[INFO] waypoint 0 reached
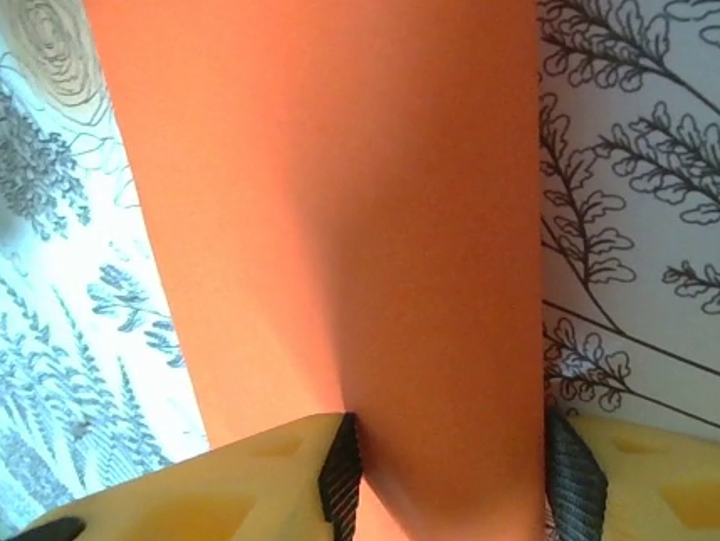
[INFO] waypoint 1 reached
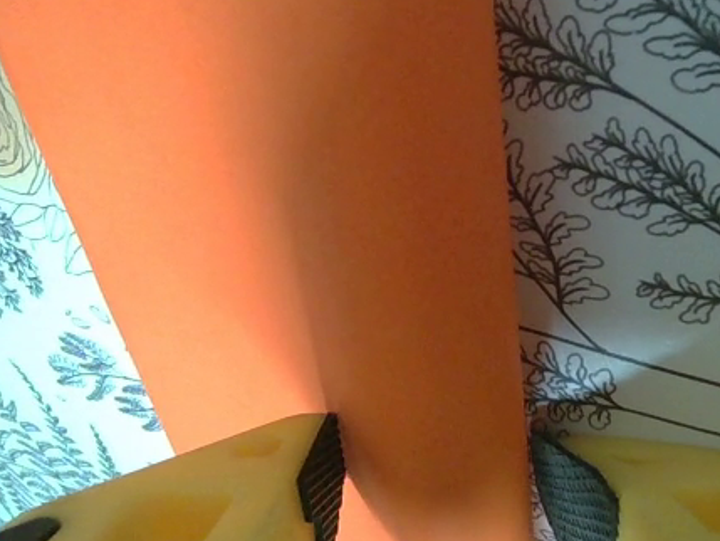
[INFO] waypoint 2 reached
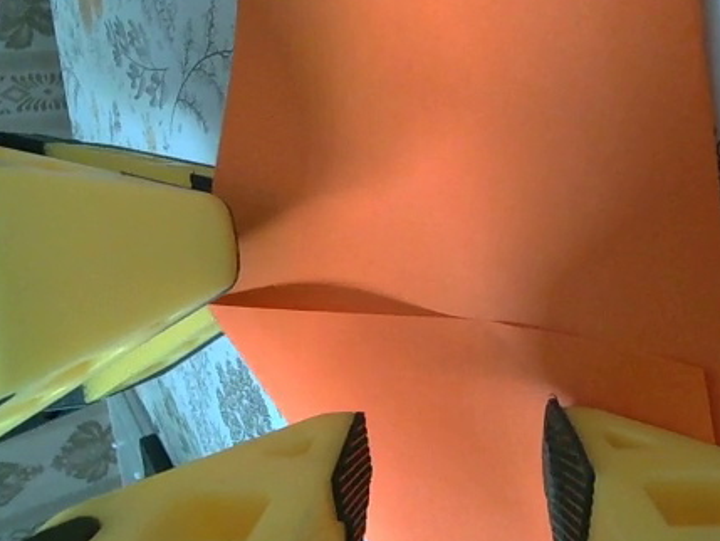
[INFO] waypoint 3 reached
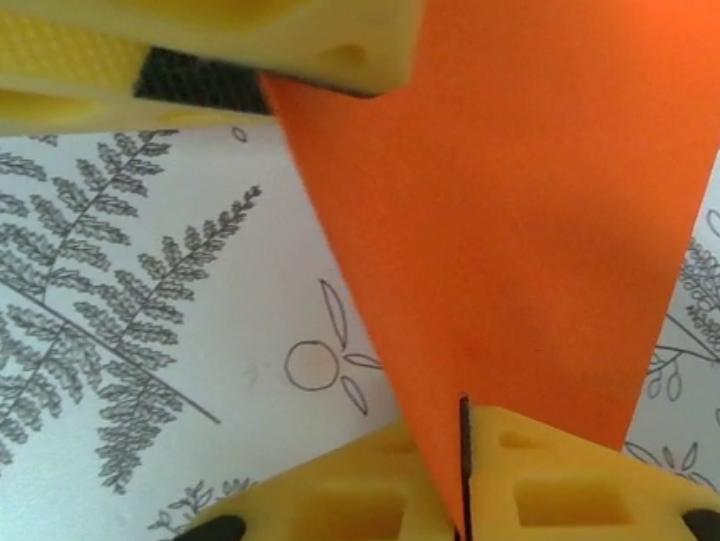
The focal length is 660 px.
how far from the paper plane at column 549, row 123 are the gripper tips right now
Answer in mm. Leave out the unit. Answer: 59
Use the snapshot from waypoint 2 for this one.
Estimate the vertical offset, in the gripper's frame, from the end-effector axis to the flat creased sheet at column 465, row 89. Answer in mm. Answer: up: 43
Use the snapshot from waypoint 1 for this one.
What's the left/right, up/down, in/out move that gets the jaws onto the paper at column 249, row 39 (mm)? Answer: left: 25; up: 55; forward: 8
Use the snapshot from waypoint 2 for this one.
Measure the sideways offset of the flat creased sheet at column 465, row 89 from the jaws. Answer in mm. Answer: right: 1
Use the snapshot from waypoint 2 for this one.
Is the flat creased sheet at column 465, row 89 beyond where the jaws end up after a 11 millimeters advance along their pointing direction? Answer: yep
